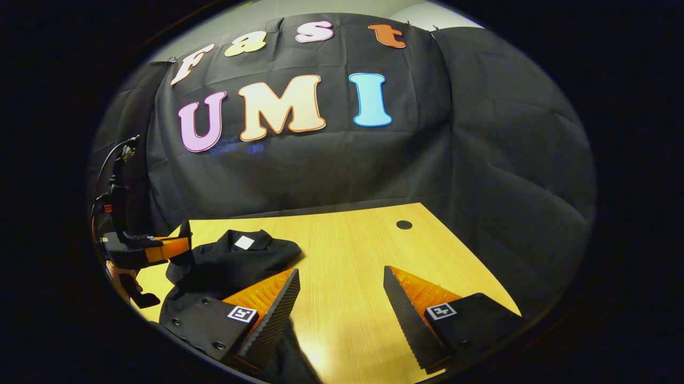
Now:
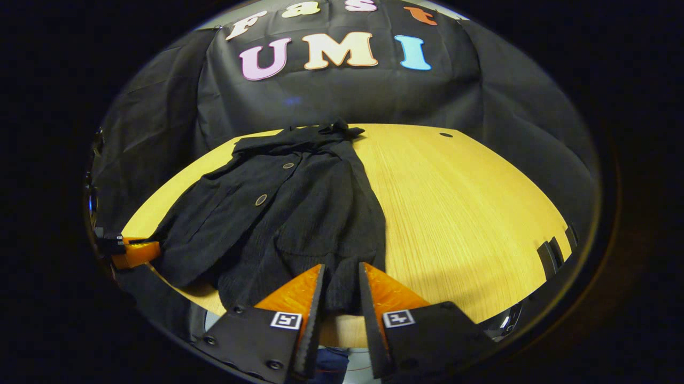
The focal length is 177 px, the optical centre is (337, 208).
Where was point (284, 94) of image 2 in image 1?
[224, 173]
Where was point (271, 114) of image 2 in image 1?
[216, 198]
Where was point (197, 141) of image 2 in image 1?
[155, 216]
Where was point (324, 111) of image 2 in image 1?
[268, 194]
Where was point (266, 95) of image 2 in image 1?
[207, 173]
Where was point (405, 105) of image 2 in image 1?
[359, 178]
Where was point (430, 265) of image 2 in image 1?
out of view
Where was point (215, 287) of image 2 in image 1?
out of view
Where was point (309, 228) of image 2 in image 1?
out of view
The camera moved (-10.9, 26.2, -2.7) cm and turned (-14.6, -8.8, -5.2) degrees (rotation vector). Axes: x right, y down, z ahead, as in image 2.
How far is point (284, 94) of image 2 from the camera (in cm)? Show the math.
Match in image 1: (224, 173)
Lens distortion: too large to triangulate
Depth: about 66.8 cm
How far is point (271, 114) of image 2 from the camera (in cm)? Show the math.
Match in image 1: (216, 198)
Lens distortion: too large to triangulate
Depth: about 74.5 cm
